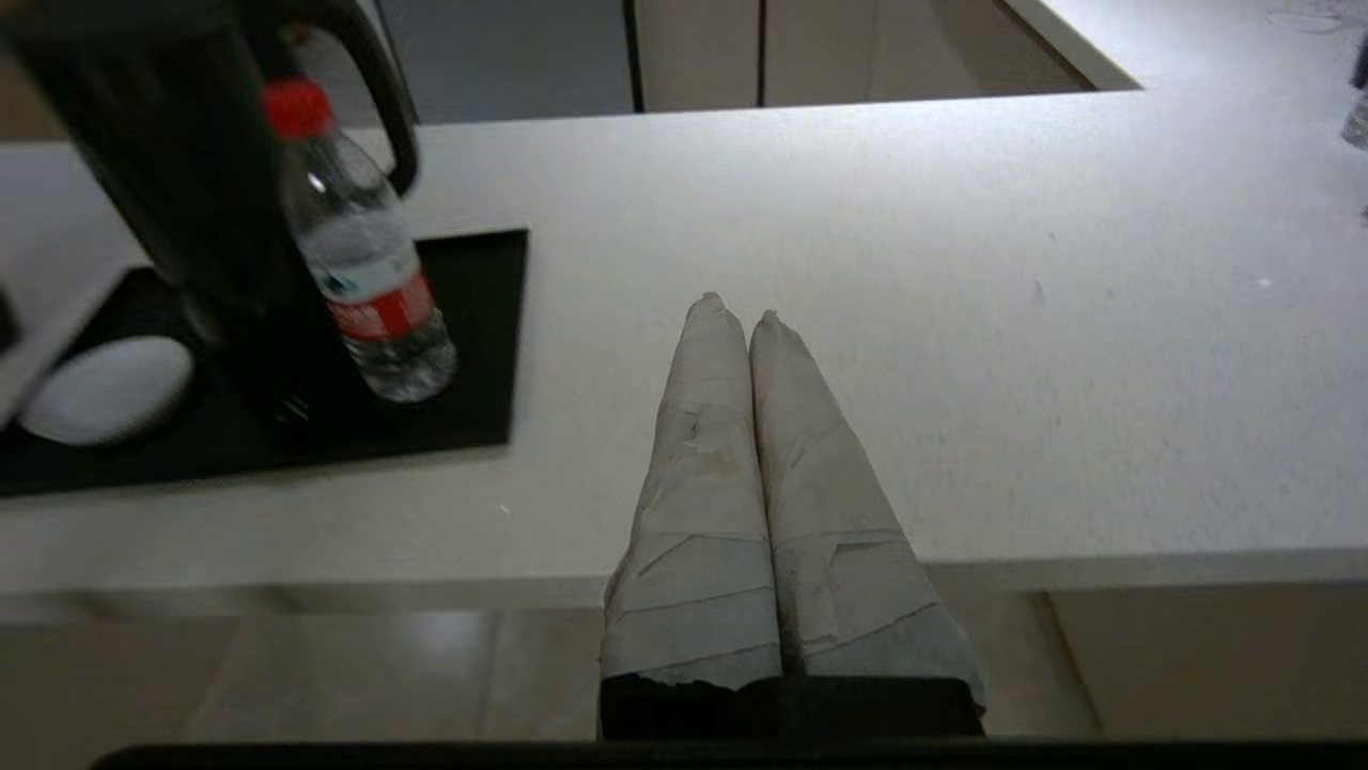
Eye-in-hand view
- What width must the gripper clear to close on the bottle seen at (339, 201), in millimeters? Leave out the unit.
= 61
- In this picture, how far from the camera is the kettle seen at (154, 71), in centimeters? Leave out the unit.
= 36.2
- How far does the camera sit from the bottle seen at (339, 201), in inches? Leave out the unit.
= 15.6
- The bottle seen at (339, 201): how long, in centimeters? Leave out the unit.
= 21.2
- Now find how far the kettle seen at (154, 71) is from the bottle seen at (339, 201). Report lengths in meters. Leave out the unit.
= 0.107
